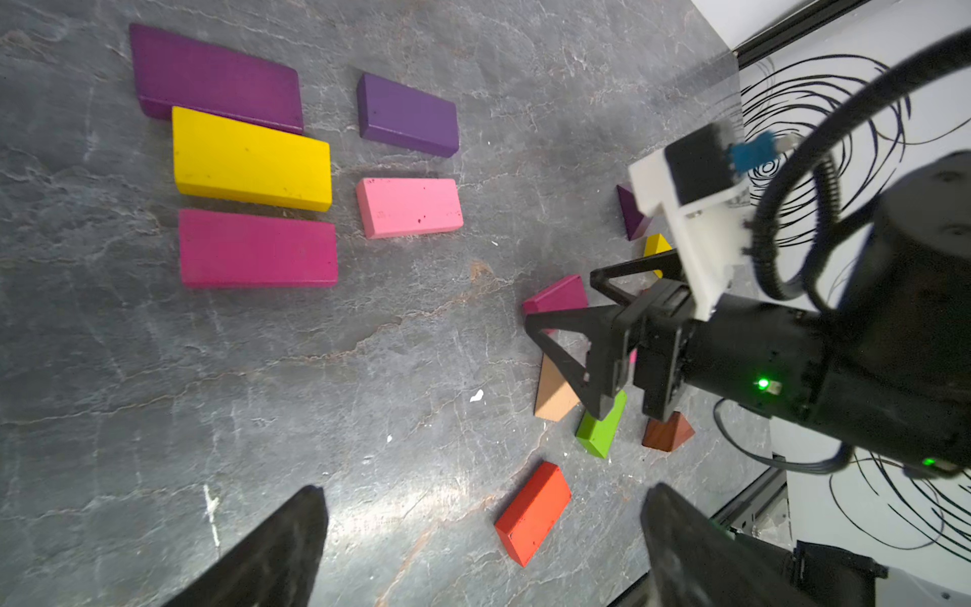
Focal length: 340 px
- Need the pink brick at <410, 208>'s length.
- 6.2cm
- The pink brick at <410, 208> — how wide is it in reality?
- 3.1cm
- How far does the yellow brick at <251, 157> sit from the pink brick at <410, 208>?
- 7.8cm
